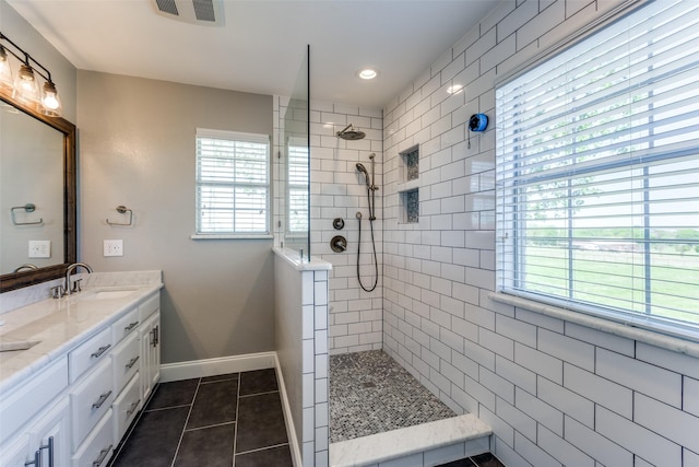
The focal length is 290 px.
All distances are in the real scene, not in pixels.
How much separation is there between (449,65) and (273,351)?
9.43 ft

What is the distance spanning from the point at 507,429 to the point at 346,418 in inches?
38.8

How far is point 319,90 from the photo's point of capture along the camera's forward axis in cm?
269

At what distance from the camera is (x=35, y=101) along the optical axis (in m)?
1.78

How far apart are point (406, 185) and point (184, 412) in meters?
2.51

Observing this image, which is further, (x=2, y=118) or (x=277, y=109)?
(x=277, y=109)

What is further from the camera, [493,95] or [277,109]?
[277,109]

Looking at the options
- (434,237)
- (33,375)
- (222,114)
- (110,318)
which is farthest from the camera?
(222,114)

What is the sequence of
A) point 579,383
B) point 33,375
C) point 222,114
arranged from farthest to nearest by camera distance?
point 222,114
point 579,383
point 33,375

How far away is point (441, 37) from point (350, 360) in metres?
2.80

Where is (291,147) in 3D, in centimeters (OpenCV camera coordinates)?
(-45, -67, 222)

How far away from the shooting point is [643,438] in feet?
3.44

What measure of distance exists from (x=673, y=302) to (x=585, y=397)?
52 cm

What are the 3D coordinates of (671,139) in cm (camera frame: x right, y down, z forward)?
(113, -33, 101)

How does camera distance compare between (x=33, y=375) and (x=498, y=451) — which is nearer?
(x=33, y=375)

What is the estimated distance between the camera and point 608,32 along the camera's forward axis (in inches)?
46.3

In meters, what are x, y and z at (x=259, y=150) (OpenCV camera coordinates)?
(-0.87, -0.80, 2.77)

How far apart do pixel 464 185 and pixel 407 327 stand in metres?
1.39

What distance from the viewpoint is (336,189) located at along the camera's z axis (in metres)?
2.96

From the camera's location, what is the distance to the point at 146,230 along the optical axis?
2469 millimetres

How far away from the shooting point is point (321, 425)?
4.73 ft

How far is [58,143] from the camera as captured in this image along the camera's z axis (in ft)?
6.88

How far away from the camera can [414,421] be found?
193cm
